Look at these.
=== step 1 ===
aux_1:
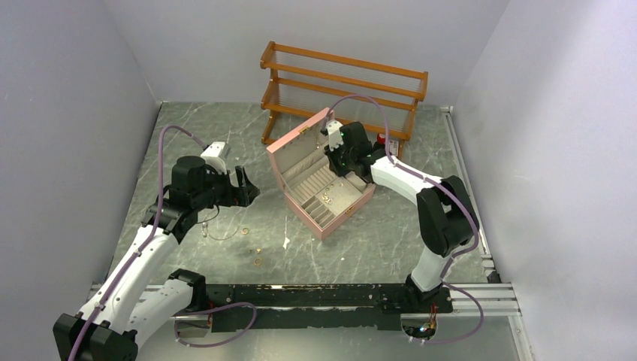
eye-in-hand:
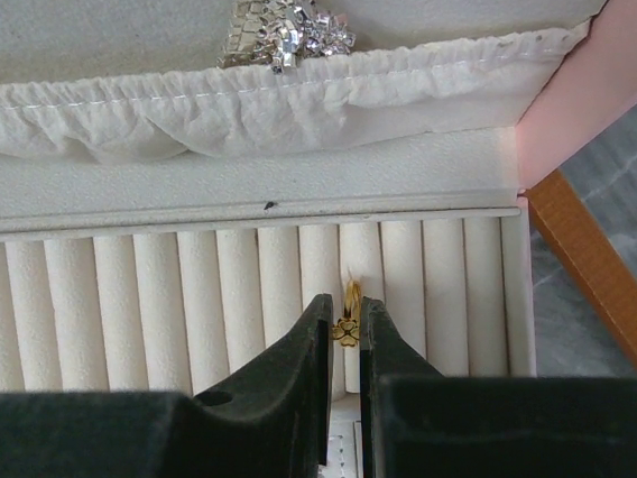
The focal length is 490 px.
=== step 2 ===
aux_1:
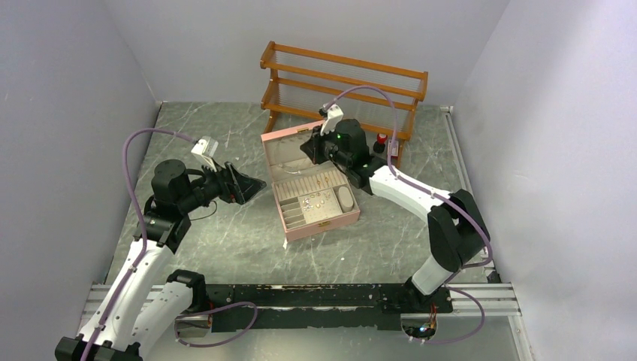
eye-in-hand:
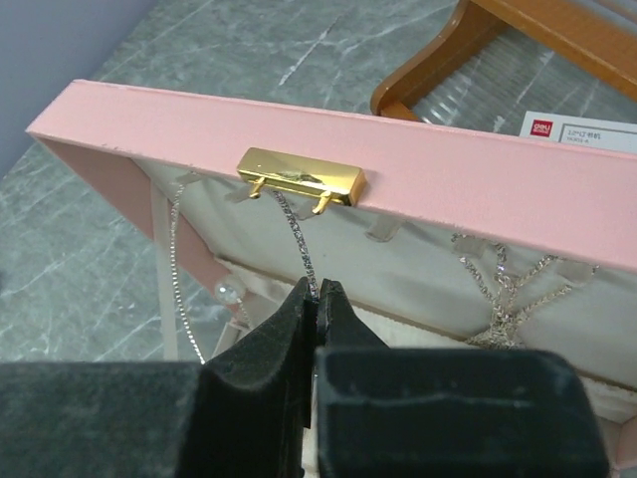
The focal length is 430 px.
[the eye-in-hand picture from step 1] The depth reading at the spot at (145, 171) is 149 mm.
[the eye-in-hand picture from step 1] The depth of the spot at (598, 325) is 215 mm.
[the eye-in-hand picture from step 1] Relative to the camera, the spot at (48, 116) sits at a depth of 110 mm.
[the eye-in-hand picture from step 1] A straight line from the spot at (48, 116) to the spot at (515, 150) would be 118 mm long.
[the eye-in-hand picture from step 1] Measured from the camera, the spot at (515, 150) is 138 mm away.
